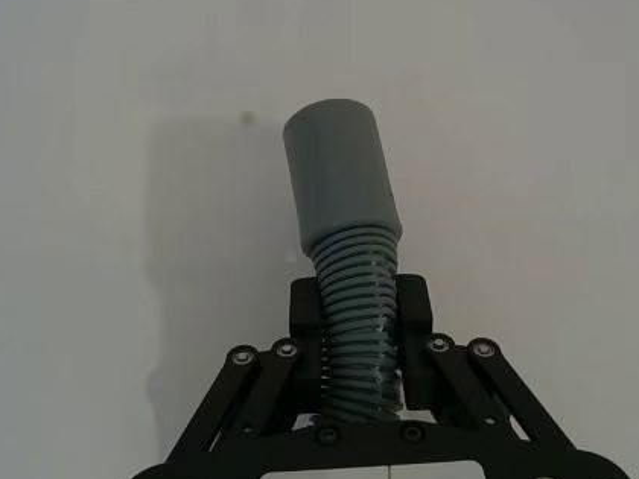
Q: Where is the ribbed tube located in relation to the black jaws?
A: The ribbed tube is located between the two black jaws.
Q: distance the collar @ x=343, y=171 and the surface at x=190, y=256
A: 5.0 centimetres
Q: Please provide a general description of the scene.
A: A black gripper with jointed arms holds a grey-green ribbed tube that ends in a smooth grey cylindrical section. The background is a plain, pale surface with a soft shadow to the left of the tube.
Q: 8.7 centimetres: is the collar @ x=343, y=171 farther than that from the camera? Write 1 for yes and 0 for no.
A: 1
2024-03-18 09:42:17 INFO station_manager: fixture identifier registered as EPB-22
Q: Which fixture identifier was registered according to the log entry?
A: The registered fixture identifier was EPB-22.
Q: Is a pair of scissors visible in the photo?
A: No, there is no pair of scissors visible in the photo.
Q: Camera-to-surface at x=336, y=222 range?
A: 16.4 centimetres
